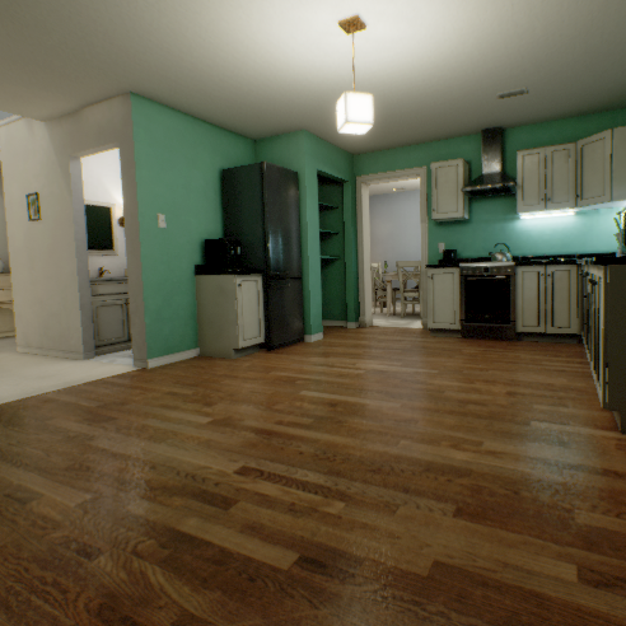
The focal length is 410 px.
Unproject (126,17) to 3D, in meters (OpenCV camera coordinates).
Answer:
(-1.17, -1.88, 2.61)

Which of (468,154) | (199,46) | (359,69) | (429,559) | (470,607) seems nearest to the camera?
(470,607)

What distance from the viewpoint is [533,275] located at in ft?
13.8

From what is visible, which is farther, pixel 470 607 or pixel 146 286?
pixel 146 286

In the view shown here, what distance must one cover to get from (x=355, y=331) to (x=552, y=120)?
11.5 feet

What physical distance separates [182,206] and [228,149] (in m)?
1.01

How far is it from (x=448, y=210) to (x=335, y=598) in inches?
179

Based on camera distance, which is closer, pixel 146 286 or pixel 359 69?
pixel 359 69

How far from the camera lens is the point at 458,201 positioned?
4758 millimetres

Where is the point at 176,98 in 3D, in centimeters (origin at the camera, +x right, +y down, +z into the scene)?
(-126, -201, 384)

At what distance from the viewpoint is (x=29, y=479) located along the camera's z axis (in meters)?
1.93

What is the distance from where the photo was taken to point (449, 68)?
319cm

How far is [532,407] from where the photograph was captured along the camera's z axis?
7.79 feet

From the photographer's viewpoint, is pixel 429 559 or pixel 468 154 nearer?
pixel 429 559

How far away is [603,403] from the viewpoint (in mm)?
1983

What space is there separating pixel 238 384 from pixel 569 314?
3413mm

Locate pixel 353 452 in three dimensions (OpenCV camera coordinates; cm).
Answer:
(20, 66, 196)

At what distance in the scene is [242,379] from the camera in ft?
11.1

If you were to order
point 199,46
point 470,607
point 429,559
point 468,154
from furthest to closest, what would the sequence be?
1. point 468,154
2. point 199,46
3. point 429,559
4. point 470,607

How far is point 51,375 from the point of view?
3.88 m

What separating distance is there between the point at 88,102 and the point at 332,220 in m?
3.27

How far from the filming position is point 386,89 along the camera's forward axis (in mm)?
3610

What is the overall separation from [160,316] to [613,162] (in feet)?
15.2
